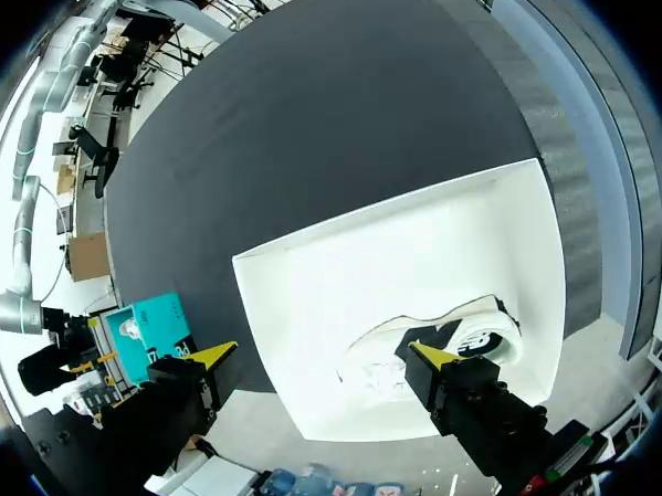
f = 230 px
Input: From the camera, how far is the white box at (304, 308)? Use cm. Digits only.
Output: 40.1
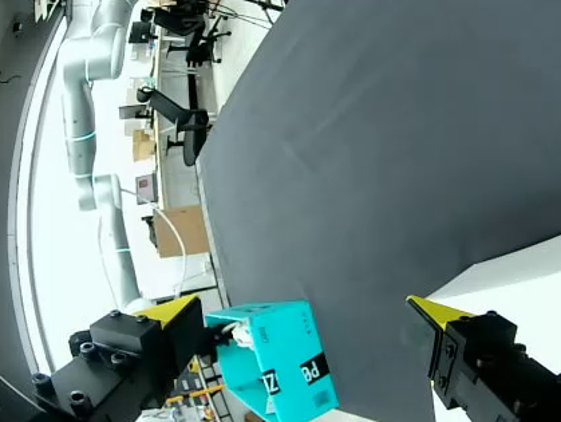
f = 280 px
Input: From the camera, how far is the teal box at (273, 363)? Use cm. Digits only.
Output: 52.8
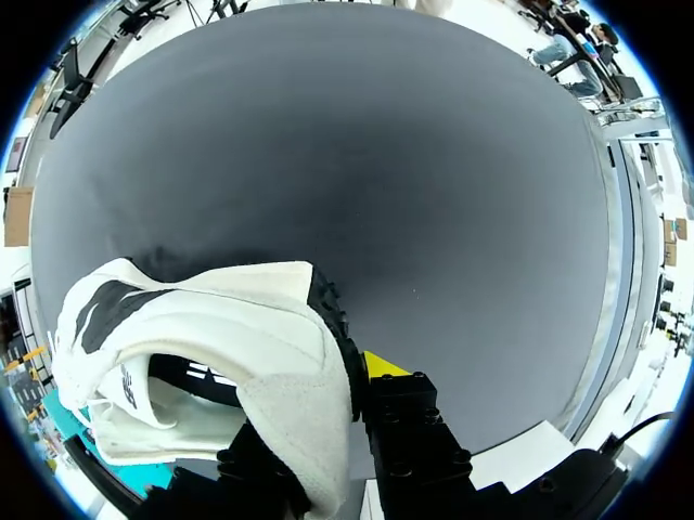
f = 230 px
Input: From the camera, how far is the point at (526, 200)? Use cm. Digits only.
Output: 19.1
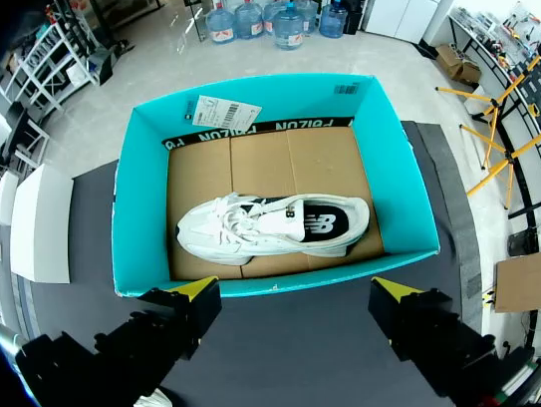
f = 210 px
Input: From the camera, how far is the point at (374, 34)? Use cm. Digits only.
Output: 172.0
